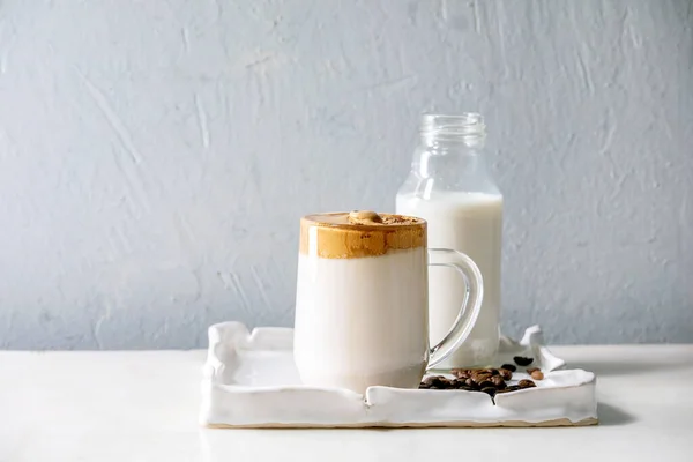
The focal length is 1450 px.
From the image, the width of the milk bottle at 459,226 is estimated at 6.9cm.
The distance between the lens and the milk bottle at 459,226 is 97.6cm.
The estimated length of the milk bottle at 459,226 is 17.1cm.
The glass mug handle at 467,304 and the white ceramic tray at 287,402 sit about 14.5cm from each other.
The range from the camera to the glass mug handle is 92.4cm.
